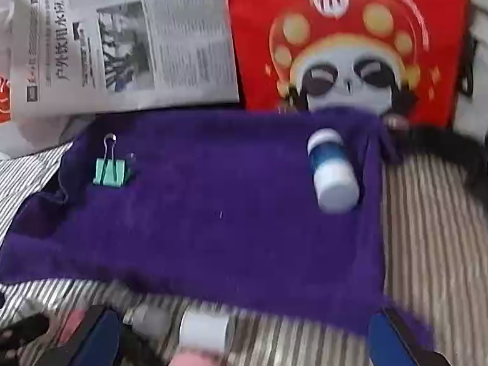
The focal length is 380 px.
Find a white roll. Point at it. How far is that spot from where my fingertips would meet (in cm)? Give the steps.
Where the fingertips would meet: at (247, 315), depth ≈ 12.9 cm
White roll: at (206, 333), depth ≈ 24.3 cm
Ahead = object depth − fingertip depth = 24.3 − 12.9 = 11.4 cm
Right of the fingertips ≈ -2.6 cm
Down from the fingertips ≈ 4.5 cm
Total distance = √(ahead² + right² + down²) = √(11.4² + (-2.6)² + 4.5²) = 12.5 cm
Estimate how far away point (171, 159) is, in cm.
41.6
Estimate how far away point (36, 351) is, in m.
0.27
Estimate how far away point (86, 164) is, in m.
0.41
